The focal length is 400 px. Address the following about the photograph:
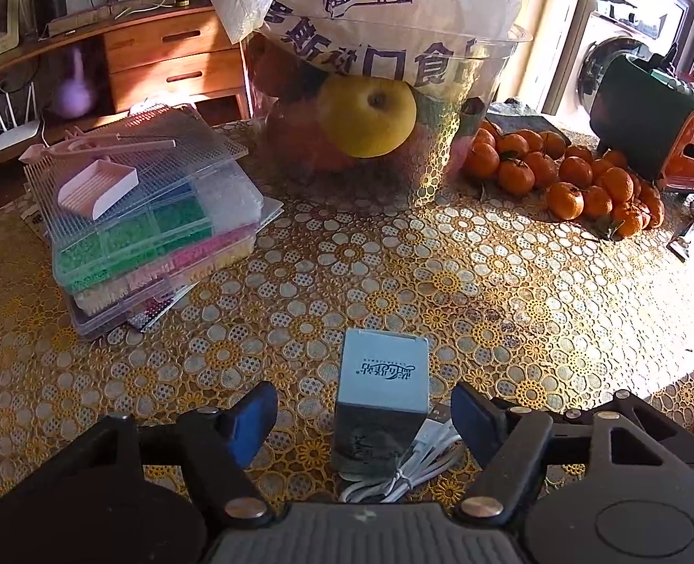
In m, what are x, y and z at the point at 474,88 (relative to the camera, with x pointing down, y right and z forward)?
(-0.140, 0.090, 0.256)

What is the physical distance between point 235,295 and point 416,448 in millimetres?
136

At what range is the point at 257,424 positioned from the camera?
11.9 centimetres

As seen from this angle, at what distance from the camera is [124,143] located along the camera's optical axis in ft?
0.79

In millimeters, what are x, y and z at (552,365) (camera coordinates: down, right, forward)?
(50, 124, 218)

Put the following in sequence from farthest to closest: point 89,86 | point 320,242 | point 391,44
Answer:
point 89,86, point 320,242, point 391,44

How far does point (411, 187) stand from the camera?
1.017 ft

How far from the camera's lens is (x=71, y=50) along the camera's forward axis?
2.979 feet

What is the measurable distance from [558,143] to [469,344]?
28.9 centimetres

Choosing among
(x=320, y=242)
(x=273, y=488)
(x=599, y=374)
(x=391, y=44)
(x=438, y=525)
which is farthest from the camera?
(x=320, y=242)

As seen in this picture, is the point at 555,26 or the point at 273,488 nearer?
the point at 273,488

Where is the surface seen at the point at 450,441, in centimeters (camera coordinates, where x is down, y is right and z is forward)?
(7.5, 4.9, 17.6)

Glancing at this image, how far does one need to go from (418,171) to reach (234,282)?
0.535 feet

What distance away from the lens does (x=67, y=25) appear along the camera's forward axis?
873 millimetres

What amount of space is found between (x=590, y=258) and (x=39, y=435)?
406mm

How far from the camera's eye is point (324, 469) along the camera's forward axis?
171mm

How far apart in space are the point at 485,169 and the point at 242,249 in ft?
0.72

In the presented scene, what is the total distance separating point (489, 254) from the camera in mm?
281

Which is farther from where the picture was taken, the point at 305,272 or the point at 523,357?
the point at 305,272

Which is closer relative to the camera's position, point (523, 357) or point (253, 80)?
point (523, 357)

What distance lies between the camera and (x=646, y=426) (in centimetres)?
12.6

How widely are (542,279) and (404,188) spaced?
0.13m

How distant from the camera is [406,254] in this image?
0.27 meters
